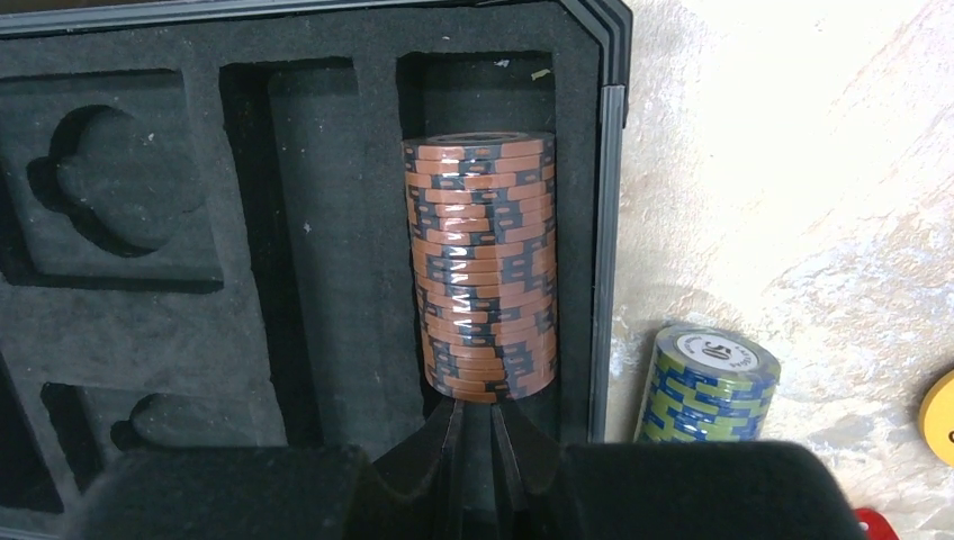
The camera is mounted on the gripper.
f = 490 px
The distance from the fingertips to the yellow disc is 166 mm.
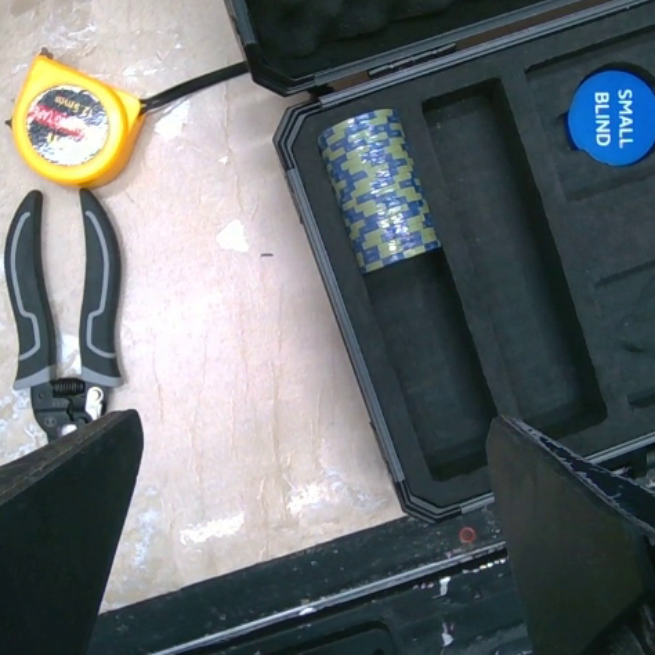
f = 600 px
The distance from the fingertips to the blue disc is 248 mm.
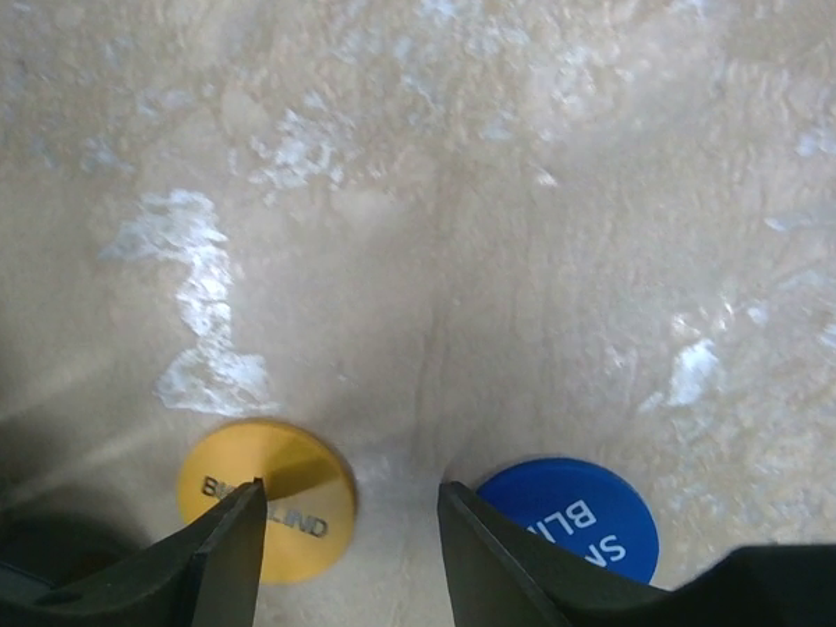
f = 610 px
The distance from the fingertips to the blue disc @ (566, 498) is 52 mm.
